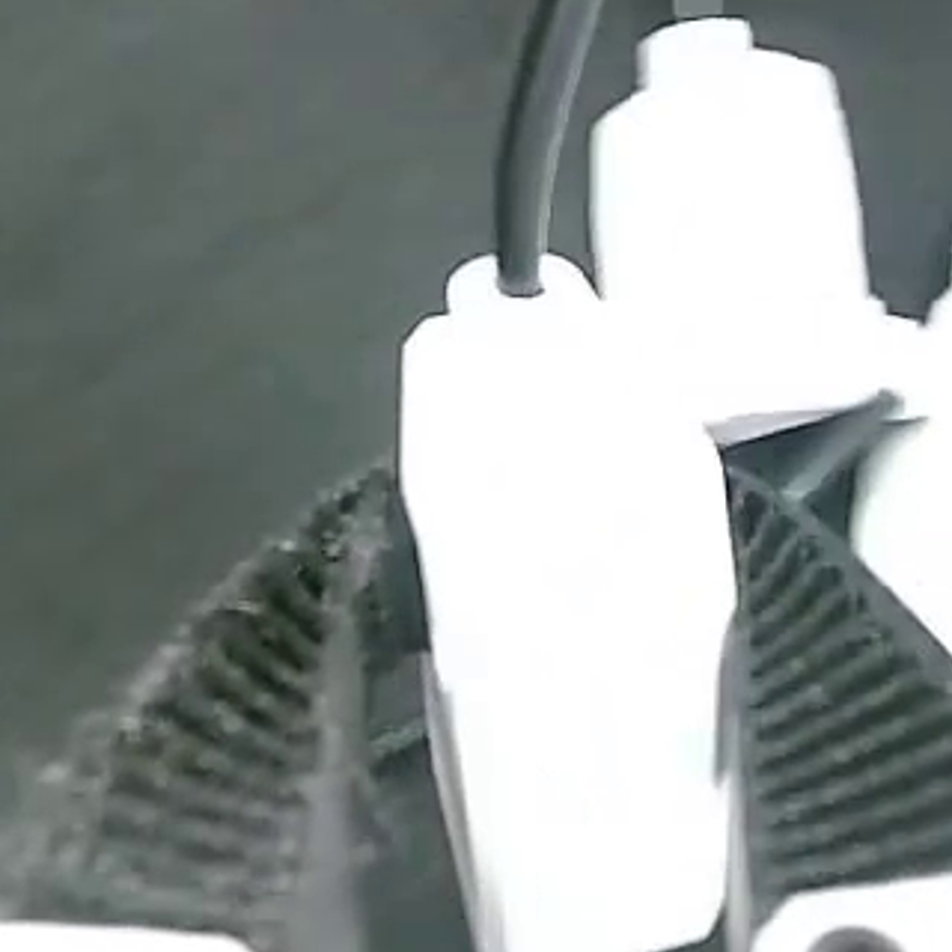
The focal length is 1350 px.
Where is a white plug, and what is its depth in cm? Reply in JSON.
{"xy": [727, 200], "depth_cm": 18.7}
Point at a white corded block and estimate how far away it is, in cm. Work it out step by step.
Pixel: (560, 483)
Edge pixels: (430, 632), (732, 596)
Size in the image = sqrt((732 - 430)^2 + (632 - 596)^2) = 304 px
Real size: about 2.6 cm
Depth = focal length * real size / size in the image = 1350 * 2.6 / 304 = 11.5 cm
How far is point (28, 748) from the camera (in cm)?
15.6
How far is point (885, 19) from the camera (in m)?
0.24
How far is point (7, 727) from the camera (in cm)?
15.6
